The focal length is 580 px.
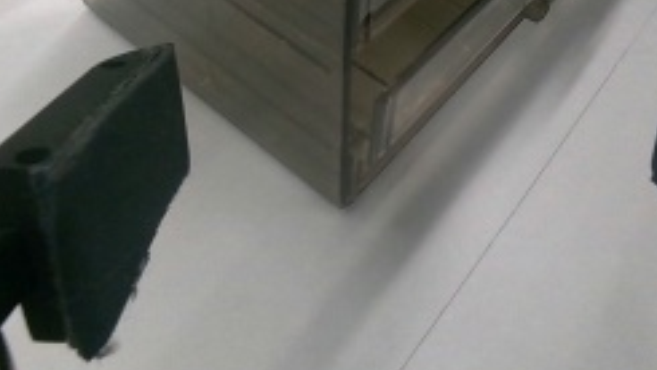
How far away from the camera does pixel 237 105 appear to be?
187 mm

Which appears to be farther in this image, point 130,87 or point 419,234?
point 419,234

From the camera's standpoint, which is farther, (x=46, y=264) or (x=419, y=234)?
(x=419, y=234)

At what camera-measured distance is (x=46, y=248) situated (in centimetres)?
7.1

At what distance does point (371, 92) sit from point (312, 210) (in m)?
0.067

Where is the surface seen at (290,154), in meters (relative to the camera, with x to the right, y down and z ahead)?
(-0.011, -0.010, 0.182)

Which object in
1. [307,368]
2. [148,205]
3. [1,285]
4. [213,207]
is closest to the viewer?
[1,285]

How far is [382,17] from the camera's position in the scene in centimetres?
12.5

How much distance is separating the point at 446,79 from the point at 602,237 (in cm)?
7.6

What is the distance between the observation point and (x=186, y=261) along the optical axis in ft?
0.603

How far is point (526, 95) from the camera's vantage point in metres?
0.211

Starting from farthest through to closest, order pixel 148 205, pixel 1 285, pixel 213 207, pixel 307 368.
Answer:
pixel 213 207
pixel 307 368
pixel 148 205
pixel 1 285

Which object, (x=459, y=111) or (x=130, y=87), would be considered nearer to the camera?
(x=130, y=87)

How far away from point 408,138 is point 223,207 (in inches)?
2.57

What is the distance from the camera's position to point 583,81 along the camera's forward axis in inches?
8.42

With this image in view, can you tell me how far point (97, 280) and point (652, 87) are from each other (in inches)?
8.31

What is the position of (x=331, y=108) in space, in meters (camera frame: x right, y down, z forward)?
(0.001, -0.019, 0.142)

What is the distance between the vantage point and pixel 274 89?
158mm

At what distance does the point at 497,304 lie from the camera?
176 millimetres

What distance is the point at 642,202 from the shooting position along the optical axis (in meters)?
0.191

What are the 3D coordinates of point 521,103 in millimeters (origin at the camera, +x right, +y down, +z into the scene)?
(72, -30, 210)

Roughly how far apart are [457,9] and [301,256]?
88mm

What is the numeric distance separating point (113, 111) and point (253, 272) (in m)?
0.108
